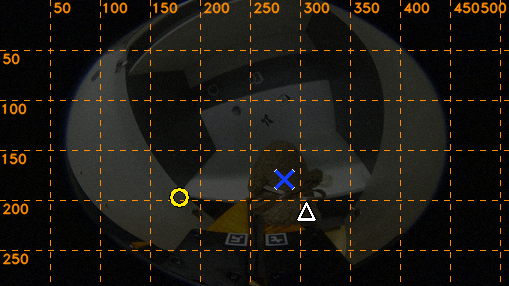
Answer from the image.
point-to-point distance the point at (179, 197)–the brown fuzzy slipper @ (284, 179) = 33.3 cm.
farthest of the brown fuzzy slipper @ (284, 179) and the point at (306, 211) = The brown fuzzy slipper @ (284, 179).
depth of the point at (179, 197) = 29.5 cm.
